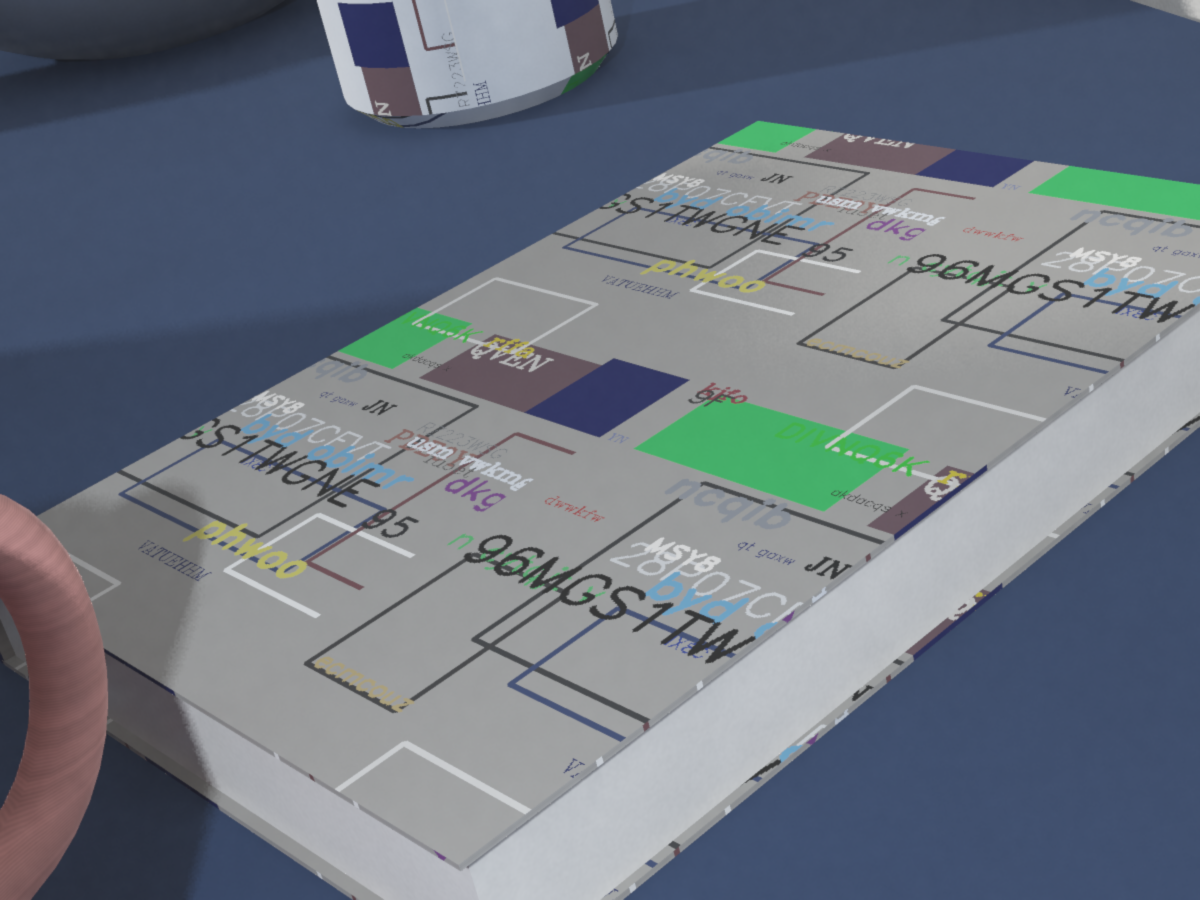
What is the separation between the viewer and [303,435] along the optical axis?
331mm

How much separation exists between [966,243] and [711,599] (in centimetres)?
11.2

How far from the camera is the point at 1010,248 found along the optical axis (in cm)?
33.7

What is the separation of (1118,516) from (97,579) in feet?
0.52

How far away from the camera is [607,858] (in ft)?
0.80

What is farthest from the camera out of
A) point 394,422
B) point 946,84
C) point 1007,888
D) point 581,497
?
point 946,84

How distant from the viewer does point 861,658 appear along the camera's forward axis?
0.27 metres

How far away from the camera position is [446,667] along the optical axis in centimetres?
25.9

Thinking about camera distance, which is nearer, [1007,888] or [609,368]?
[1007,888]

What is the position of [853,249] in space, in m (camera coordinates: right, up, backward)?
(0.046, 0.036, -0.351)

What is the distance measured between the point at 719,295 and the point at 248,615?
0.11 m

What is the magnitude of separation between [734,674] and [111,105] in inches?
17.10

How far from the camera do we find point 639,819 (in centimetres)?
24.5

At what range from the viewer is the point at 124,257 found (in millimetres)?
493

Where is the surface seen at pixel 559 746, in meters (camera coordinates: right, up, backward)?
(-0.005, -0.037, -0.239)

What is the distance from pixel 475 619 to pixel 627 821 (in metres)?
0.04

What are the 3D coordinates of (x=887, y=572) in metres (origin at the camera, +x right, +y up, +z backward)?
(0.040, -0.017, -0.269)

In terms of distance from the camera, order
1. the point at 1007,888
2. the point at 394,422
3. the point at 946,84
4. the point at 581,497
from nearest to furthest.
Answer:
1. the point at 1007,888
2. the point at 581,497
3. the point at 394,422
4. the point at 946,84

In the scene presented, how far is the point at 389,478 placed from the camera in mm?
310

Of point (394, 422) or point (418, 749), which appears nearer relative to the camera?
point (418, 749)

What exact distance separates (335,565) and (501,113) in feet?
0.86

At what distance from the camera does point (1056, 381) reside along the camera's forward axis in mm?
293

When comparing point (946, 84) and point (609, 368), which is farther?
point (946, 84)
